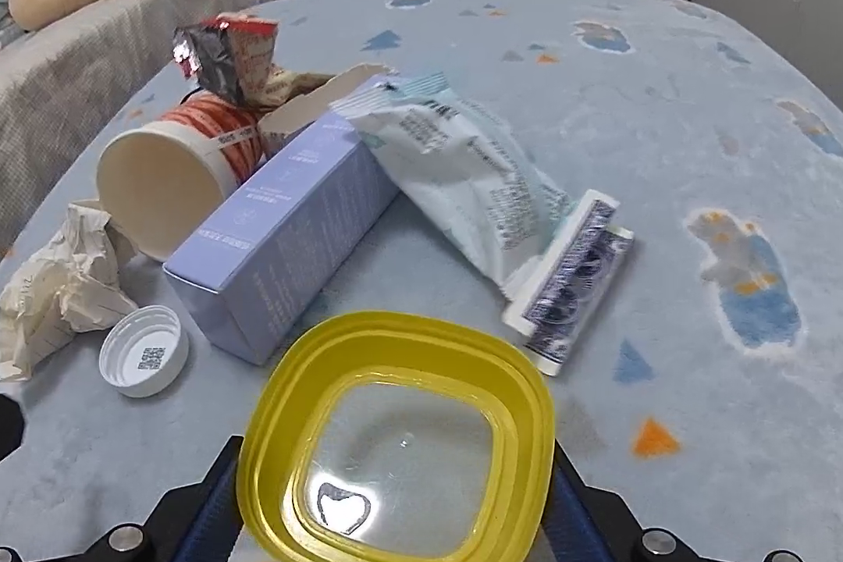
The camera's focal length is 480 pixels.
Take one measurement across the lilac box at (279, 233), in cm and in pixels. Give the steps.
True size ≈ 5.0 cm
Edge pixels: (236, 191), (327, 279)
Apparent size = √((327 - 236)² + (279 - 191)²) = 127 px
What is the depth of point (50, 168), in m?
0.54
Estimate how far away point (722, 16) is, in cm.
41.7
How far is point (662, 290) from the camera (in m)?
0.17
